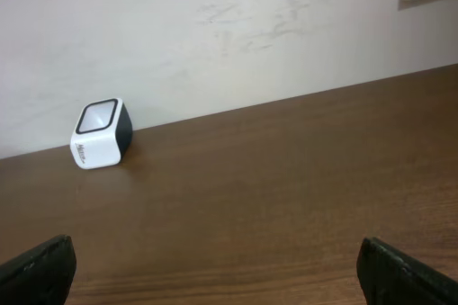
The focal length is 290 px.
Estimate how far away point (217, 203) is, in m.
0.375
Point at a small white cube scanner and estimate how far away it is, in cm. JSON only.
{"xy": [101, 140], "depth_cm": 51.1}
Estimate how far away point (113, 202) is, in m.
0.433
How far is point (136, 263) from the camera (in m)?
0.322
